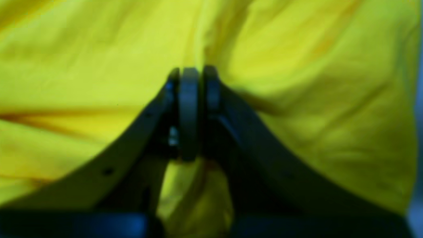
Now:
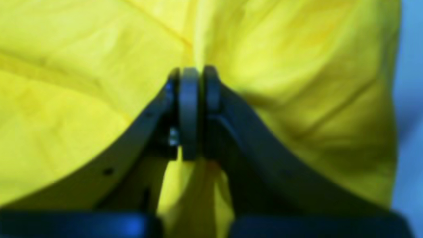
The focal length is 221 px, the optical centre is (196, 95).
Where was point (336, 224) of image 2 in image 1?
on the gripper
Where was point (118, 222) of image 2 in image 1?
on the gripper
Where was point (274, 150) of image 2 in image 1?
on the gripper
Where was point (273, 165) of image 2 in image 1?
on the gripper
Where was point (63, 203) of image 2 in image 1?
on the gripper
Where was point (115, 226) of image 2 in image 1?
on the gripper
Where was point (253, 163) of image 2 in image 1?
on the gripper
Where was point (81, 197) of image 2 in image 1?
on the gripper
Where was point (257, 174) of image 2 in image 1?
on the gripper
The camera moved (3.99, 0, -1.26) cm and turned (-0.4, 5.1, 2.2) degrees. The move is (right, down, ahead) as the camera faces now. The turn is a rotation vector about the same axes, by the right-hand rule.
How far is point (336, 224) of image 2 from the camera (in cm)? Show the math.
Same point in image 1: it moves with the camera, so can't triangulate
Estimated depth ~ 3.9 cm
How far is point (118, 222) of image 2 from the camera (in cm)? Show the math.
Same point in image 1: it moves with the camera, so can't triangulate
Estimated depth ~ 3.7 cm
